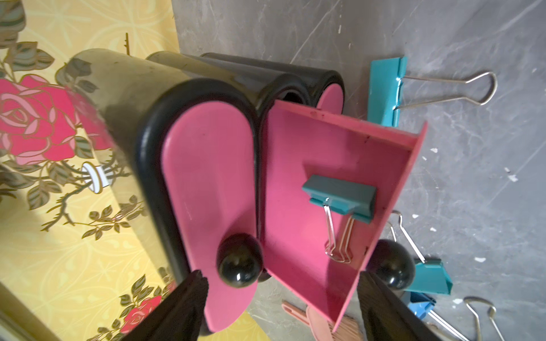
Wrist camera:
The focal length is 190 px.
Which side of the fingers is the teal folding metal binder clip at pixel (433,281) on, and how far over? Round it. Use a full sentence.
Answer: For the fingers to line up with the teal folding metal binder clip at pixel (433,281), the hand should shift 15cm to the right.
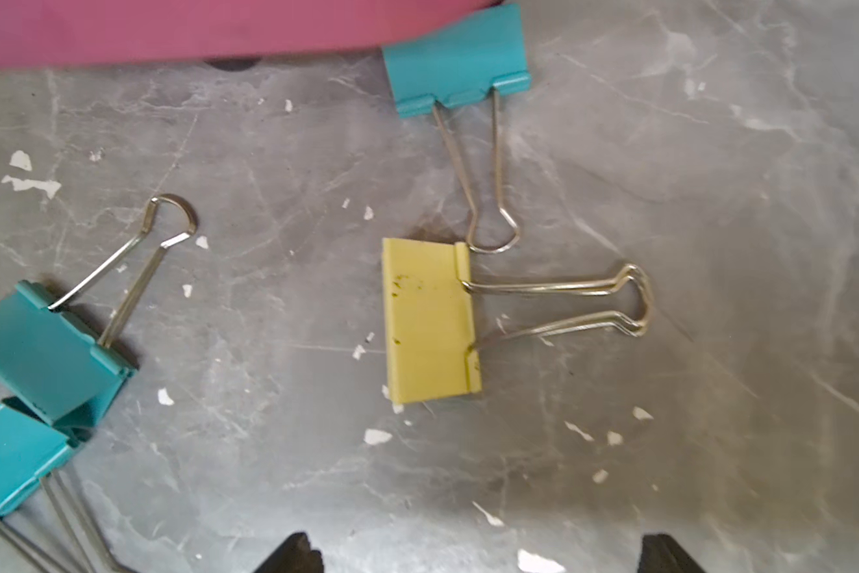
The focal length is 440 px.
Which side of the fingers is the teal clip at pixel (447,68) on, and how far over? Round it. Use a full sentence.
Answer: For the fingers to line up with the teal clip at pixel (447,68), the hand should shift 1cm to the left.
